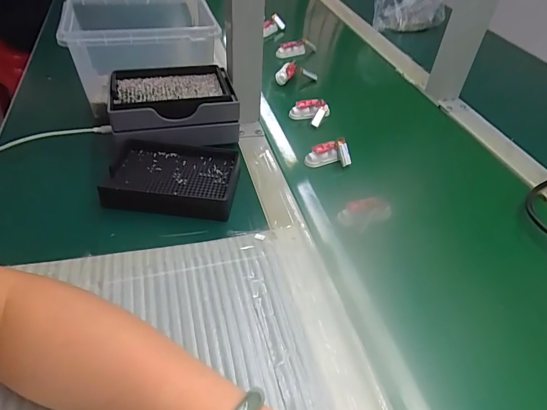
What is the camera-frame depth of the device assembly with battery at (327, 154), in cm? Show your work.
Edges: (304, 162), (348, 151)
Physical size across the line of sight ≈ 5.9 cm
Size in the image = √((348 - 304)² + (162 - 151)²) = 45 px
Focal length ≈ 390 px
Depth = focal length · physical size / size in the image = 390 · 5.9 / 45 = 51.1 cm
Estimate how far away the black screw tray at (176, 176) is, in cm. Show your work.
Edges: (97, 186), (232, 201)
Physical size across the line of sight ≈ 15.5 cm
Size in the image = √((232 - 97)² + (201 - 186)²) = 136 px
Depth = focal length · physical size / size in the image = 390 · 15.5 / 136 = 44.4 cm
